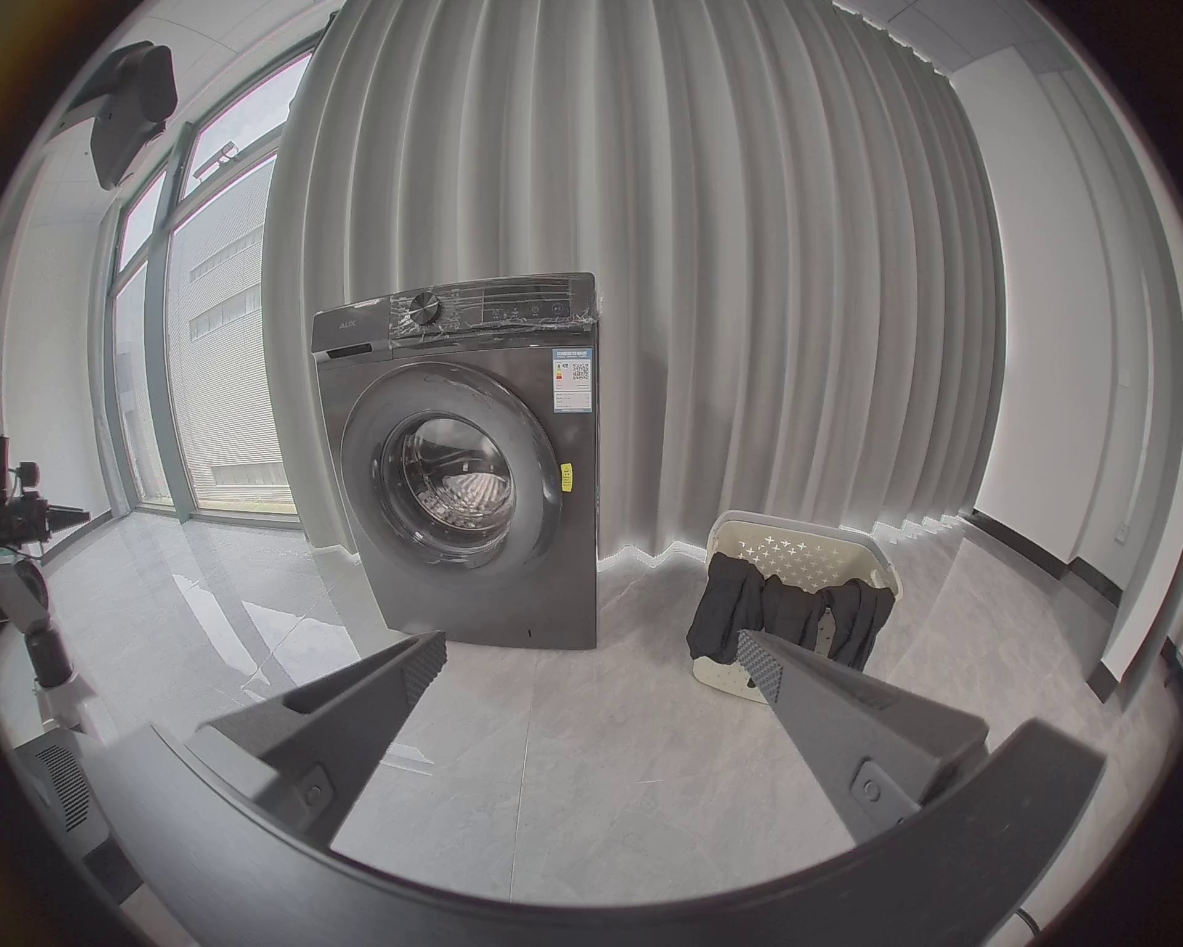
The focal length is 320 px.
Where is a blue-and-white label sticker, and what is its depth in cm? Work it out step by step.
Pixel: (573, 363)
Opposite edges: (572, 348), (573, 412)
Span in pixels = √((573 − 572)² + (412 − 348)²) = 64 px
True span ≈ 11.0 cm
Distance = focal length × true span ÷ span in pixels = 320 × 11.0 ÷ 64 = 55.0 cm
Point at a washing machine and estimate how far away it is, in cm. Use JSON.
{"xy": [458, 396], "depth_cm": 51.2}
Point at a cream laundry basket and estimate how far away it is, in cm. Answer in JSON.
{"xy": [811, 557], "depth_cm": 66.1}
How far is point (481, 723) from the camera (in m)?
0.553
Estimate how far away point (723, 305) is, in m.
0.886
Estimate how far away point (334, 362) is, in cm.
52.1
